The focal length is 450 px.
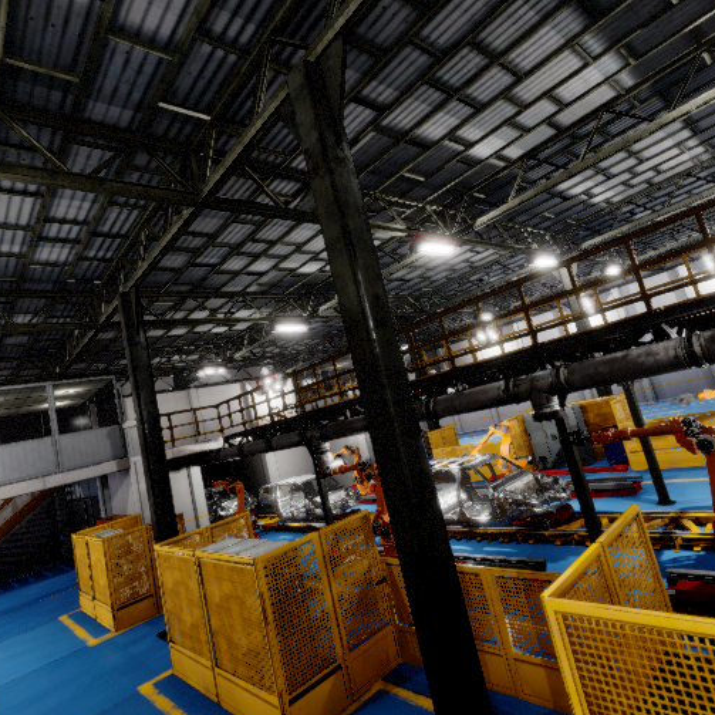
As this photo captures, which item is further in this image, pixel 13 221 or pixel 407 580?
pixel 13 221

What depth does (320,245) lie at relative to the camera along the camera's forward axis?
47.0 ft

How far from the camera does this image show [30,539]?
77.6ft

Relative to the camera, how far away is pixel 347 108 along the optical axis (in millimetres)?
8198

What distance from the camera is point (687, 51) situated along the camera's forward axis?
8670mm

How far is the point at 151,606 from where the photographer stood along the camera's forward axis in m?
12.2

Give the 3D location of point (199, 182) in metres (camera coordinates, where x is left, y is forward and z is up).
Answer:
(2.79, 8.00, 3.11)

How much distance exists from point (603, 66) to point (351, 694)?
11641 mm

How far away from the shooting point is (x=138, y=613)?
471 inches

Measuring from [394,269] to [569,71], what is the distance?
755 centimetres

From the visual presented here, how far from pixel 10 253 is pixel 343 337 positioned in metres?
20.8

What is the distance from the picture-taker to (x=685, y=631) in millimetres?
2468

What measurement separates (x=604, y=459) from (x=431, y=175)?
12.5 metres

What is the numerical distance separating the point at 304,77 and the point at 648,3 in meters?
6.32

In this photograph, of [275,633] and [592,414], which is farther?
[592,414]

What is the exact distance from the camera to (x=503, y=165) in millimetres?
11751

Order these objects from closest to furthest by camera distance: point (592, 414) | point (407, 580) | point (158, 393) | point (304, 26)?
point (407, 580)
point (304, 26)
point (592, 414)
point (158, 393)

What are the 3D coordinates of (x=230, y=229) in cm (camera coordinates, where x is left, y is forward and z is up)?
(332, 1191, 339)

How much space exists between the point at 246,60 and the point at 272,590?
7.45 meters

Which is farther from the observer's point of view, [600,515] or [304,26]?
[600,515]

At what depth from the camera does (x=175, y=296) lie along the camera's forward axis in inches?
607

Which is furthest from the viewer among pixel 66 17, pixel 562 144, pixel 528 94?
pixel 562 144

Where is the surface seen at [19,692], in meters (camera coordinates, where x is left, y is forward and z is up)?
(6.70, 9.49, -6.62)
